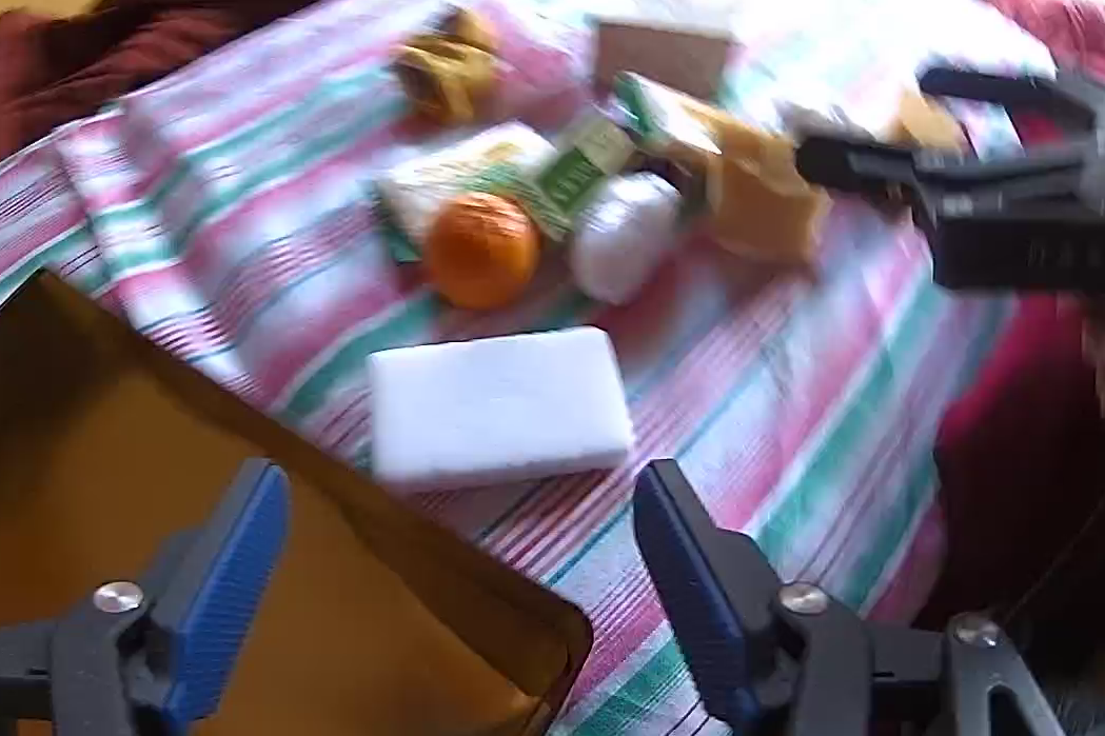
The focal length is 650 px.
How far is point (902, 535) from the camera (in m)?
0.222
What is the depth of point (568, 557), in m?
0.231
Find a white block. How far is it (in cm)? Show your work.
Location: (523, 406)
Endpoints: (372, 424), (624, 395)
Size in the image = √((624 - 372)² + (424 - 395)²) = 254 px
Real size ≈ 10.1 cm
Distance = focal length · real size / size in the image = 650 · 10.1 / 254 = 25.8 cm
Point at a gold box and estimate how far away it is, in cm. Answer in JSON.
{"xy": [399, 678], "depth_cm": 20.7}
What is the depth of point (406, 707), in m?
0.201
